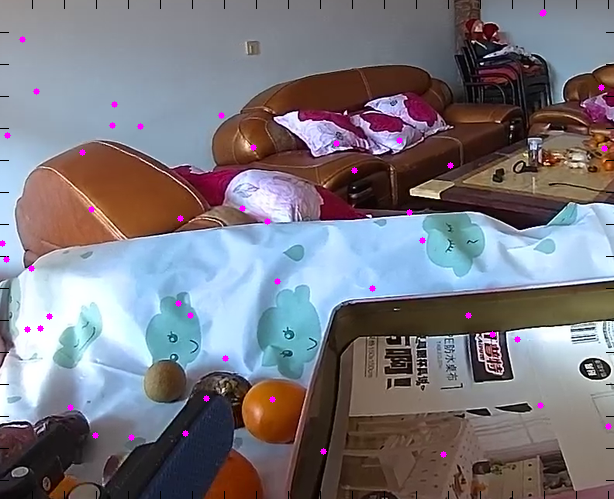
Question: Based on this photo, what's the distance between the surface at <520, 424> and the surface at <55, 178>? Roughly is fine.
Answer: about 1.4 meters

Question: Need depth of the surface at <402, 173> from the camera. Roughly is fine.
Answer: about 2.4 meters

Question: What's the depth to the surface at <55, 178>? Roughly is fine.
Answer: about 1.3 meters

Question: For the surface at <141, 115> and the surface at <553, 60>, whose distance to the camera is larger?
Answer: the surface at <553, 60>

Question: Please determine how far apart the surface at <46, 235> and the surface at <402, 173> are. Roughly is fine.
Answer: about 1.7 meters

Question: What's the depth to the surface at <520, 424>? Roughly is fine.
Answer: about 0.2 meters

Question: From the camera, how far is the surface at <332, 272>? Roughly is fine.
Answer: about 0.3 meters

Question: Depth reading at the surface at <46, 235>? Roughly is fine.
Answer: about 1.5 meters

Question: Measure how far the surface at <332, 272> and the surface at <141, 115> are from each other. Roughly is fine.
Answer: about 2.4 meters

